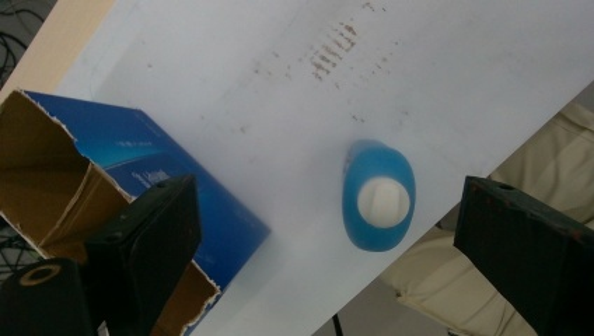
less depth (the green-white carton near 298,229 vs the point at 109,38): can't see any green-white carton
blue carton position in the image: 216,223
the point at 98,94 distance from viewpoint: 0.400m
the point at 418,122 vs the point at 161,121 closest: the point at 418,122
